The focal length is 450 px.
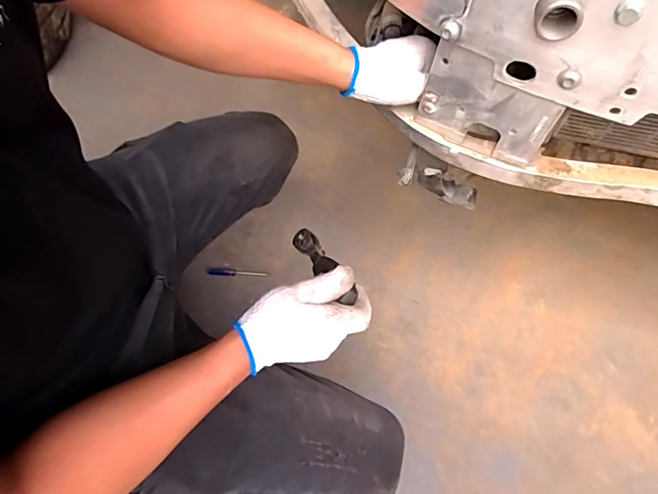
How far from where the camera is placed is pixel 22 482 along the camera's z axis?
1.021 ft

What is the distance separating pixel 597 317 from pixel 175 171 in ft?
2.68

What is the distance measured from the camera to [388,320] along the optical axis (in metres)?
0.84

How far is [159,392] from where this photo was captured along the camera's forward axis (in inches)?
14.99

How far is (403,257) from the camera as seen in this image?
92.2cm

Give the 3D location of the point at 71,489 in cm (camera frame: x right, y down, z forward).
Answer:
(-19.0, 17.9, 32.3)

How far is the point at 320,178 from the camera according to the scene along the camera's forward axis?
1.00 metres

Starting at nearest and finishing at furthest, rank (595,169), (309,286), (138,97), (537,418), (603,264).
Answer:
(309,286) < (595,169) < (537,418) < (603,264) < (138,97)

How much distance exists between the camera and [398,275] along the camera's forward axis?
902mm

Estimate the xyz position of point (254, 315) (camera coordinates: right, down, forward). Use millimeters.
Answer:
(-71, 65, 422)

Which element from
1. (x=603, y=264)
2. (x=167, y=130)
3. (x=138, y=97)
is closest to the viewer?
(x=167, y=130)

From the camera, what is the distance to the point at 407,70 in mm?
471

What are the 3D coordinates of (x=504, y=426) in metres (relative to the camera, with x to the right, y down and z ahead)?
(0.295, 0.301, 0.755)

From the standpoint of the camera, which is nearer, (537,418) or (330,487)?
(330,487)

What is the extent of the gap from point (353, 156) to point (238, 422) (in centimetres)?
74.7

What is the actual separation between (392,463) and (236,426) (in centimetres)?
17.1

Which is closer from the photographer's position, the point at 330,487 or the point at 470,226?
the point at 330,487

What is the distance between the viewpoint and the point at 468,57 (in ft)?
1.35

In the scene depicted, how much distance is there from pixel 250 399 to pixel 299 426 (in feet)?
0.18

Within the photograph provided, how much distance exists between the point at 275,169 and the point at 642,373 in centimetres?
75.3

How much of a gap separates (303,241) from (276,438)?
0.25 m

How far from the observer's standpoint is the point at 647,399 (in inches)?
31.58

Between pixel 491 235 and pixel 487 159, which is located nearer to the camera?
pixel 487 159
